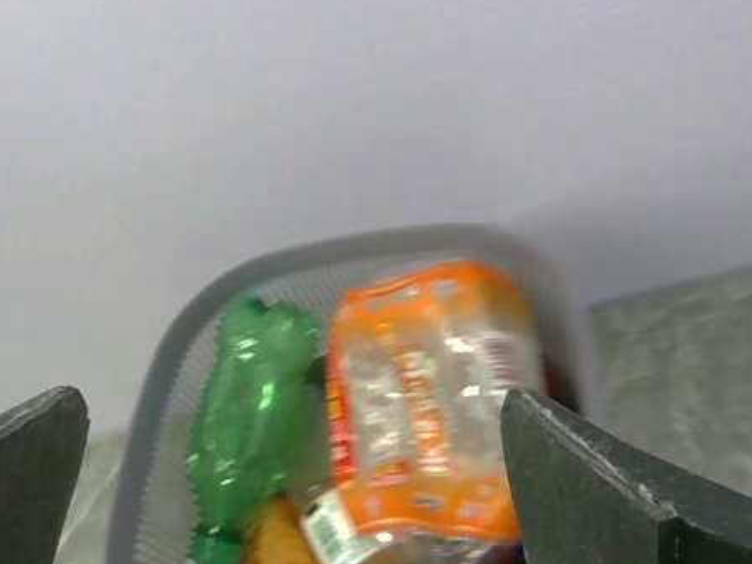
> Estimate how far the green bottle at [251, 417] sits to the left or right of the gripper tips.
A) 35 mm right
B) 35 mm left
B
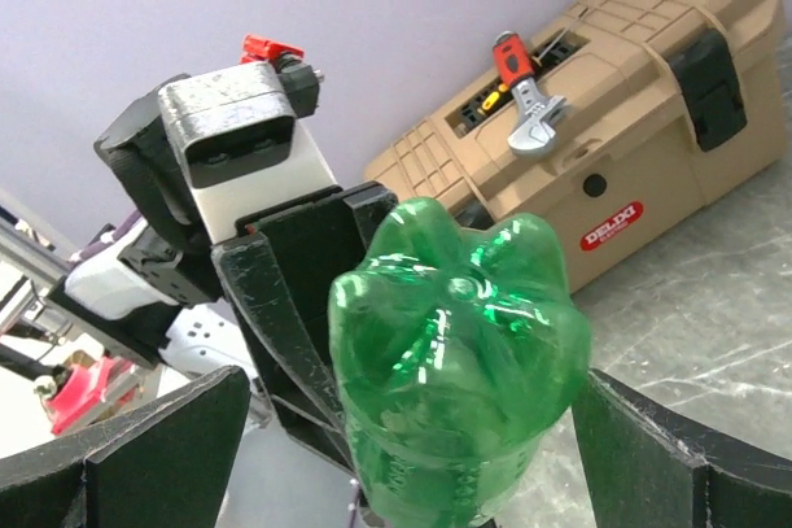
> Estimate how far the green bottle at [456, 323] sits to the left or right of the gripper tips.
11 mm right.
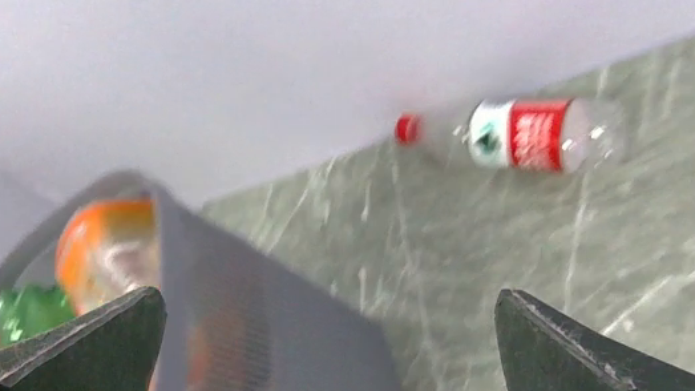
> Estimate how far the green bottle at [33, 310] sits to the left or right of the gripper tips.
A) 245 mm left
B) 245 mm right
A
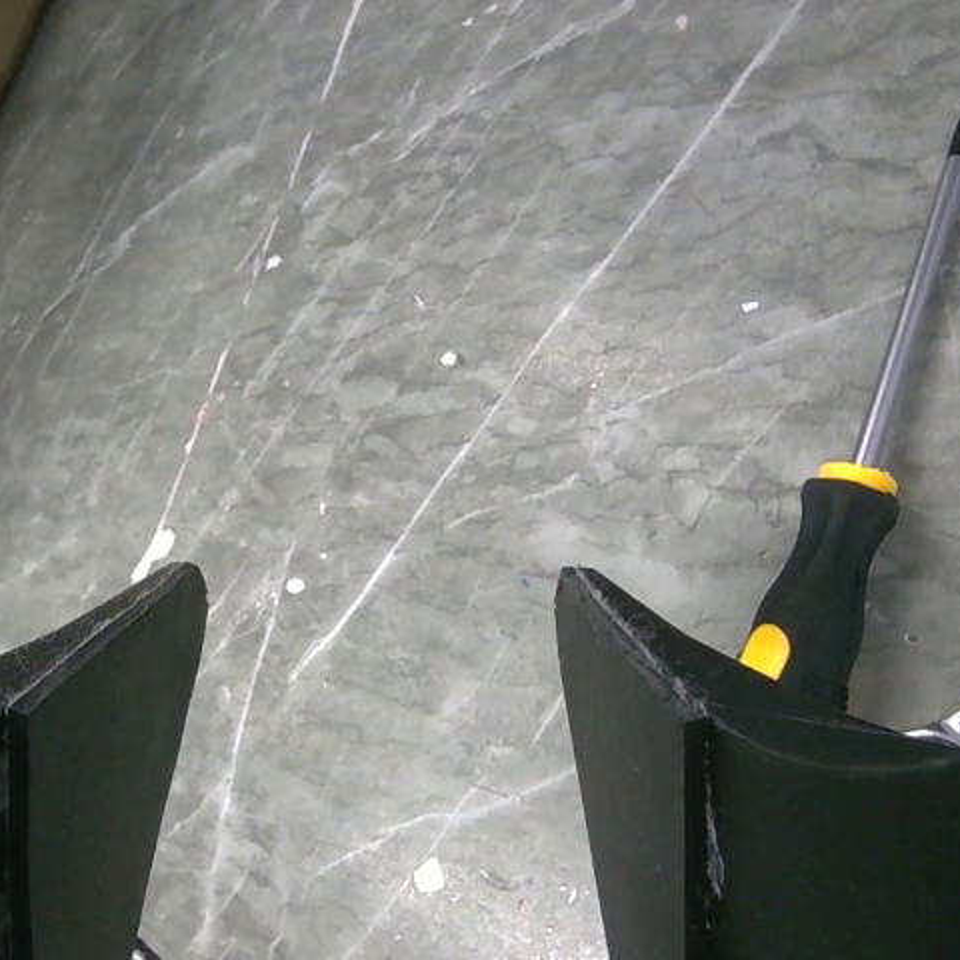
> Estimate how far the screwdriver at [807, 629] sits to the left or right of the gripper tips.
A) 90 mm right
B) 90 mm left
A
